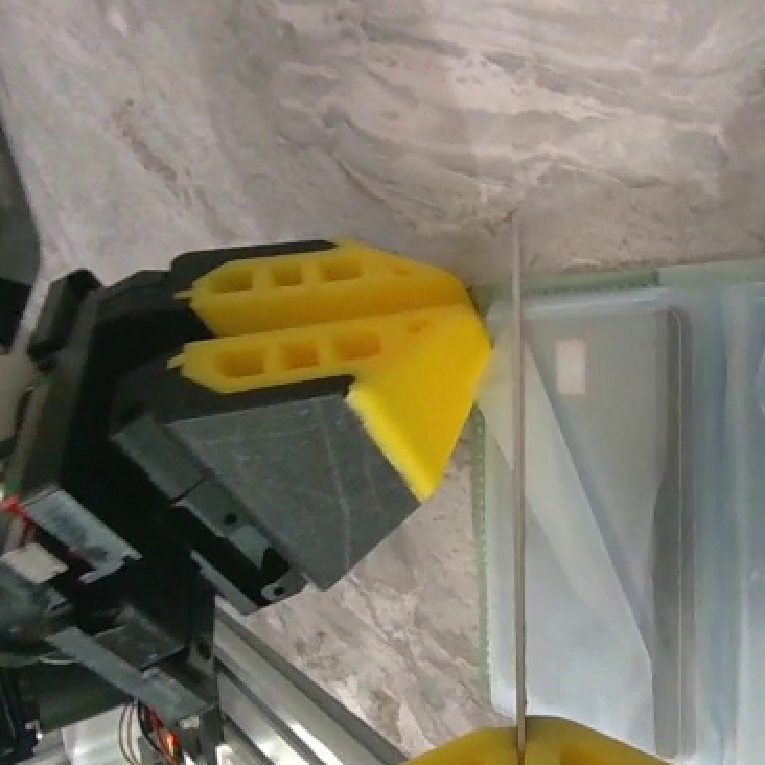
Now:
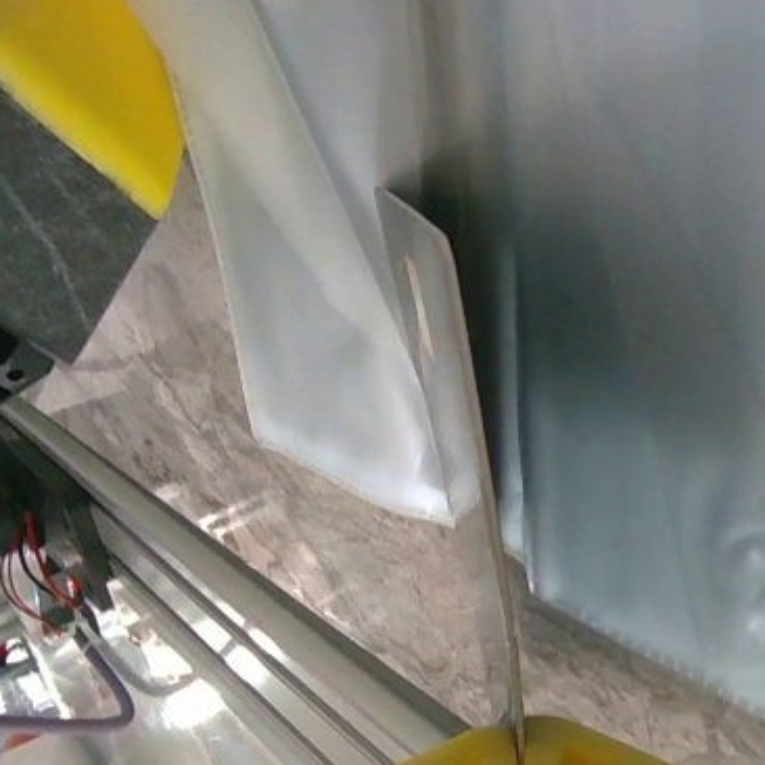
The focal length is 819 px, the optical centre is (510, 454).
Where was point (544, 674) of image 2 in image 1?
out of view
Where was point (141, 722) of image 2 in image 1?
out of view
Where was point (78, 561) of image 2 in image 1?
[195, 723]
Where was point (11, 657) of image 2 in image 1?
out of view
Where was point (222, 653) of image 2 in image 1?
out of view
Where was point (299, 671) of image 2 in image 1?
out of view
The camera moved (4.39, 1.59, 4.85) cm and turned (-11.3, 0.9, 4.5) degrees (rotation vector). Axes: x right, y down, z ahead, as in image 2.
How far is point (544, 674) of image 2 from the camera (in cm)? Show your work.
In image 1: out of view, so can't triangulate
Estimated depth: about 14.4 cm
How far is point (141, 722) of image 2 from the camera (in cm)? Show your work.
In image 1: out of view, so can't triangulate
Estimated depth: about 48.0 cm
